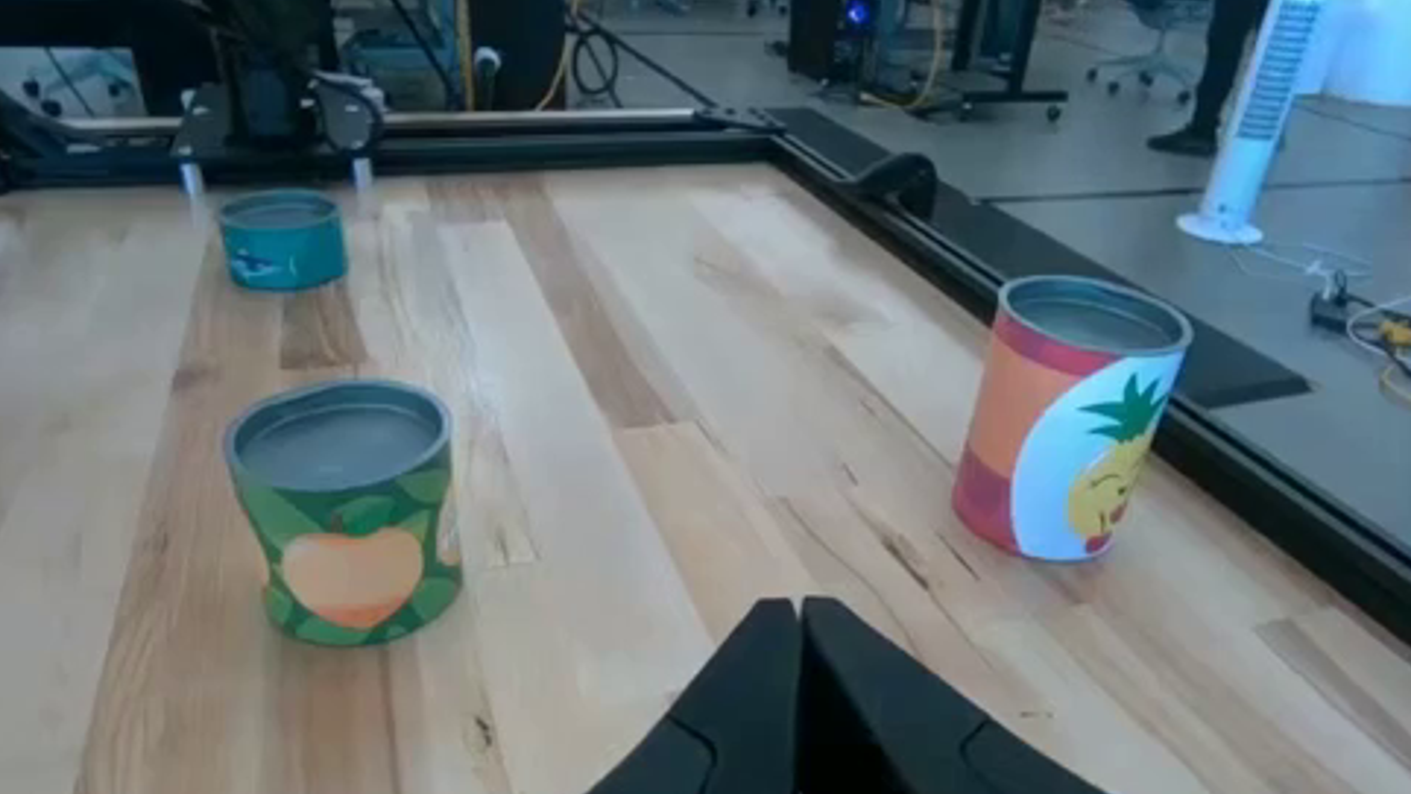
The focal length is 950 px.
Query: How much is the width of the small blue can, in centimeters?
Result: 6.0
